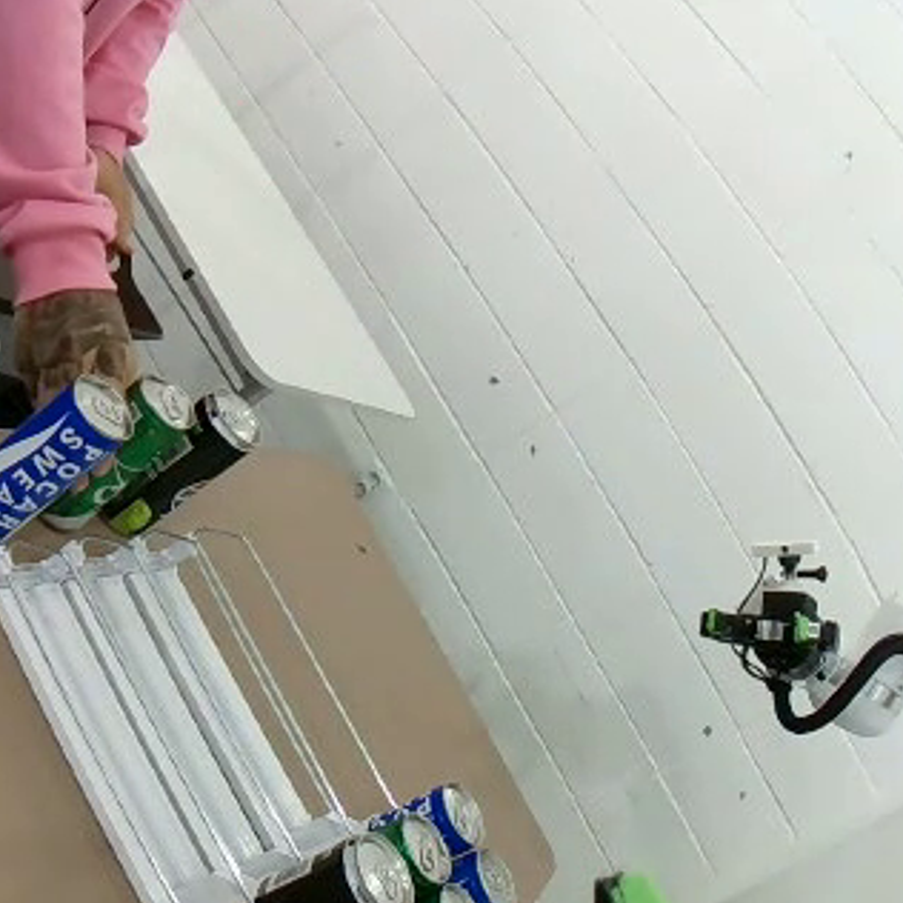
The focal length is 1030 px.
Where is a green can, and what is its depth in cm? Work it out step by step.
Pixel: (158, 444)
Endpoints: (90, 518), (180, 389)
Span in the image = √((180 − 90)² + (518 − 389)²) = 157 px
Physical span ≈ 11.6 cm
Depth = focal length × physical span ÷ span in the image = 1030 × 11.6 ÷ 157 = 76.1 cm
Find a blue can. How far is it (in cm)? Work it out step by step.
Pixel: (75, 430)
Endpoints: (15, 432), (67, 490)
Span in the image = √((67 − 15)² + (490 − 432)²) = 78 px
Physical span ≈ 5.0 cm
Depth = focal length × physical span ÷ span in the image = 1030 × 5.0 ÷ 78 = 66.0 cm
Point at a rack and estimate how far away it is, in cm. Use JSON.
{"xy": [170, 712], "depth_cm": 73.5}
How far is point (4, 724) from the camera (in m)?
0.603
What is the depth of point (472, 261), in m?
2.171
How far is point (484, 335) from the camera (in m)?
2.168
